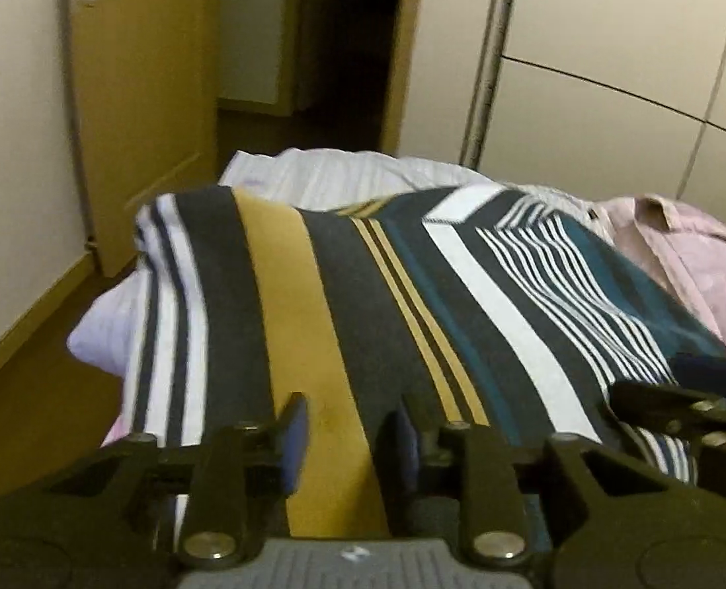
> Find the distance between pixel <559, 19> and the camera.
About 141.3 centimeters.
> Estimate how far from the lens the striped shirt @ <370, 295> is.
About 20.5 centimeters.
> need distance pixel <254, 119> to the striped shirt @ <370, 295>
About 284.4 centimeters.
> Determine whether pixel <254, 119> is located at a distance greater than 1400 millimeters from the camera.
Yes.
